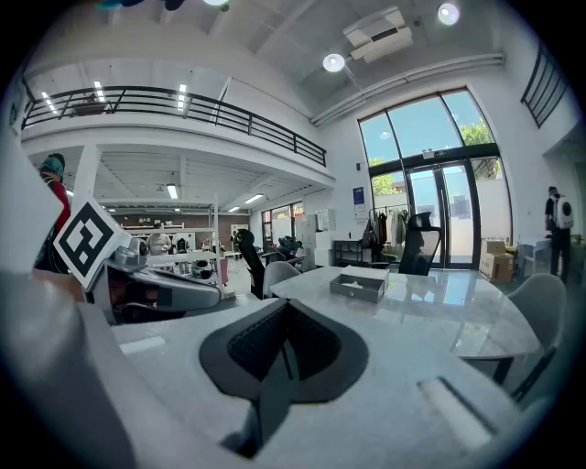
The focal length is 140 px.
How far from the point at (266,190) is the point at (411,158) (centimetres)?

About 451 centimetres

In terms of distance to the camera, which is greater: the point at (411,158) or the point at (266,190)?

The point at (266,190)

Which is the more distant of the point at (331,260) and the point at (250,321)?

The point at (331,260)

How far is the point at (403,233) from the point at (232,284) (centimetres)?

About 402 centimetres

